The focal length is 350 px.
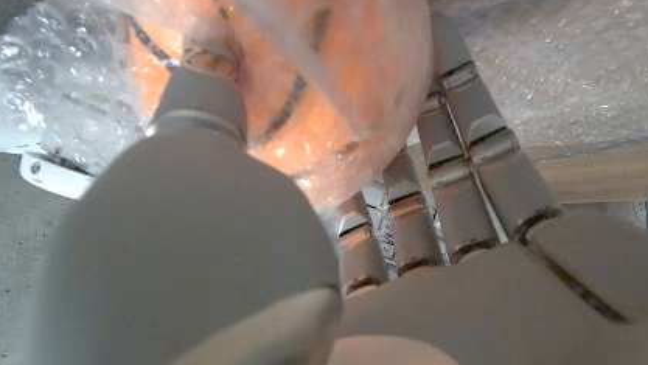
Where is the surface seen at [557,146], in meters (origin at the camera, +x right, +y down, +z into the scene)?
(0.182, -0.026, 0.245)

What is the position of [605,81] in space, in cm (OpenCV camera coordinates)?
(14.4, -4.8, 15.7)

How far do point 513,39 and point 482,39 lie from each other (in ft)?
0.045

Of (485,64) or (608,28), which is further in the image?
(485,64)

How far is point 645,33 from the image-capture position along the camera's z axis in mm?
122

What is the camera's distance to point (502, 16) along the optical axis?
0.136m

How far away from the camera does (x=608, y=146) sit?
0.224m

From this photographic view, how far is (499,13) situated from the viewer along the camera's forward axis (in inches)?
5.31

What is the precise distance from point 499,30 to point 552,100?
0.237ft

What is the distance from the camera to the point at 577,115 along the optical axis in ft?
0.636

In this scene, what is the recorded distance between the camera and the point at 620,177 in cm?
27.2

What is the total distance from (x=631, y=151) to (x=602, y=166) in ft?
0.128

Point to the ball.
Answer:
[275, 64]

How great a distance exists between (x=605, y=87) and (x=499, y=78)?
2.13 inches

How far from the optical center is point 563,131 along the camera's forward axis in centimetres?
21.8

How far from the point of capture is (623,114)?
0.179 meters
